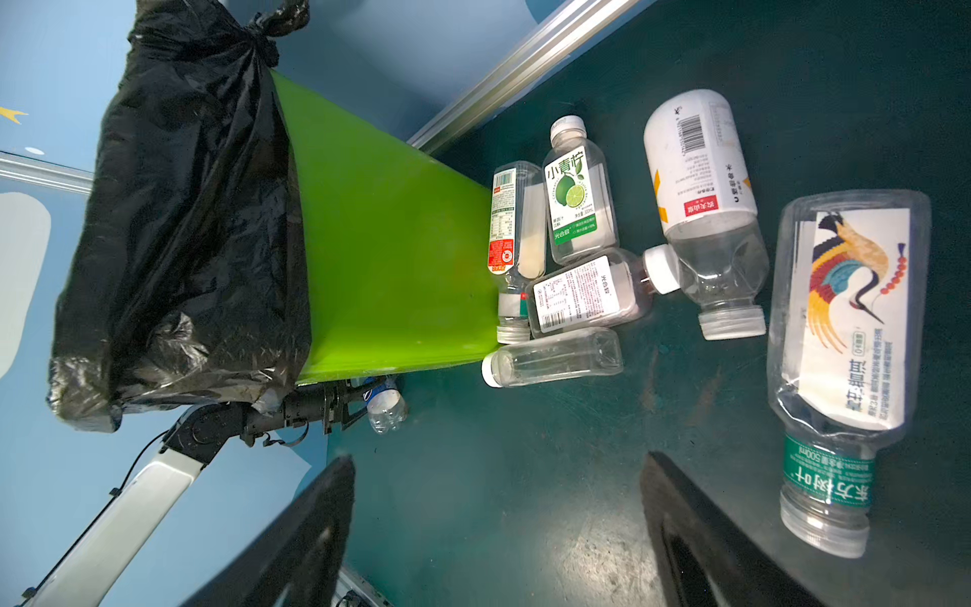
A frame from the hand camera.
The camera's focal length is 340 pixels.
the lime-green bin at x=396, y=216 lateral position vs fingertips: Left 91 millimetres.
the black bag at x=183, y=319 left/right from fingers: Left 179 millimetres.
estimated depth of the lime-green bin: 352 millimetres.
